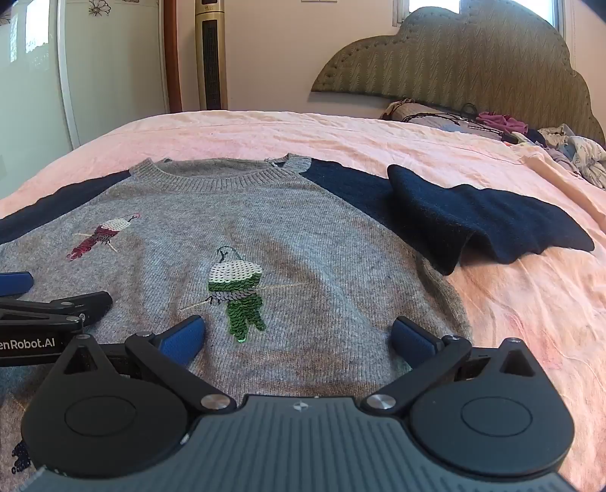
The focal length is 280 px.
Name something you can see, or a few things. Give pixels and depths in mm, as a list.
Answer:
- padded olive headboard (474, 64): 978 mm
- tower fan (211, 53): 968 mm

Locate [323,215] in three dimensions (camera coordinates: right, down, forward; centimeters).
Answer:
(1.9, -3.1, 23.2)

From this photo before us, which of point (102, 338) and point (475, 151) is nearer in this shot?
point (102, 338)

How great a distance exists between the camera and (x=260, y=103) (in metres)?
1.307

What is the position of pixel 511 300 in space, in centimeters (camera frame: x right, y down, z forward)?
(14.6, 3.3, 15.2)

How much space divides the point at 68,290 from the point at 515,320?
307mm

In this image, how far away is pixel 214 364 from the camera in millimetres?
121

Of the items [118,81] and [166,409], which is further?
[118,81]

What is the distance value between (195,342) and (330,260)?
102 millimetres

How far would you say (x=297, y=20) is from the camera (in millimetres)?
1011

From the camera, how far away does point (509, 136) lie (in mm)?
837

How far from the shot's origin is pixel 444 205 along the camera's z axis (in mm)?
228

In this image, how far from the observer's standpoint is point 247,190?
268mm

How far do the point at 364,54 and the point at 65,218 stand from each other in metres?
1.371

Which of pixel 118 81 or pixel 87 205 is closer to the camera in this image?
pixel 87 205

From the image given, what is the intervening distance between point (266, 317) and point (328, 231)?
0.094 meters

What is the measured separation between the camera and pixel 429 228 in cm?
18.7

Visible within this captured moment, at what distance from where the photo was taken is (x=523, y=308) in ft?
0.478
